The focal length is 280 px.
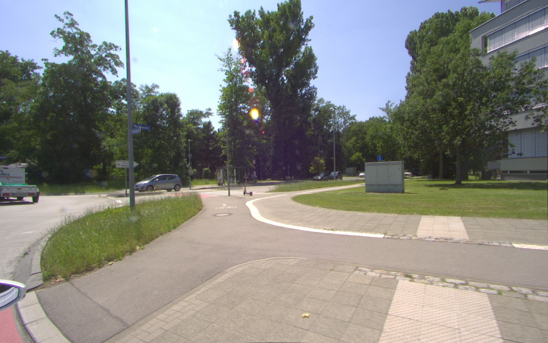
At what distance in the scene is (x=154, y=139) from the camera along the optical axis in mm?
36044

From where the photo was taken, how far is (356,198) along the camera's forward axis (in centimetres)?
1306

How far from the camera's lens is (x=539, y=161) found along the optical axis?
84.1ft

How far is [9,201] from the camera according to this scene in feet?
49.2

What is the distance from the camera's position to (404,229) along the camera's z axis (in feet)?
20.9

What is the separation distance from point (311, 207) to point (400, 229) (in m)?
4.60

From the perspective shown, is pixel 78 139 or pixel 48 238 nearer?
pixel 48 238

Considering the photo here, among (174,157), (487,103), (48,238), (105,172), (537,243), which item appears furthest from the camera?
(105,172)

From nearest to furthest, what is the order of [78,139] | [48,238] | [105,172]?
[48,238] < [78,139] < [105,172]

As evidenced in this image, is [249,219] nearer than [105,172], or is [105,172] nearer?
[249,219]

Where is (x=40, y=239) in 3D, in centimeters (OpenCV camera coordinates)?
(-514, 134, 617)

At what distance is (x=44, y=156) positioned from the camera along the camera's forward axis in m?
35.1

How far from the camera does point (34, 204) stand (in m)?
13.8

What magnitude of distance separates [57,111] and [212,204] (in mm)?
31889

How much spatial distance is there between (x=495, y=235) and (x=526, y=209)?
3.63 m

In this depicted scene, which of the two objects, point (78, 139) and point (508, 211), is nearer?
point (508, 211)

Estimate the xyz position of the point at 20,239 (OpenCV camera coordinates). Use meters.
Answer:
(-5.95, 1.42, 6.58)

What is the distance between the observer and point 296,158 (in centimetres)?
6706

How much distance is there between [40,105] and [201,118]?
27.6 m

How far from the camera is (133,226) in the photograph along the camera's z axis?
6006mm

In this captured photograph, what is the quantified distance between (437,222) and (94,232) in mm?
7837

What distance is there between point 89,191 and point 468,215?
27082 millimetres

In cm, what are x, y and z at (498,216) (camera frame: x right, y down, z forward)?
(581, 98, 727)
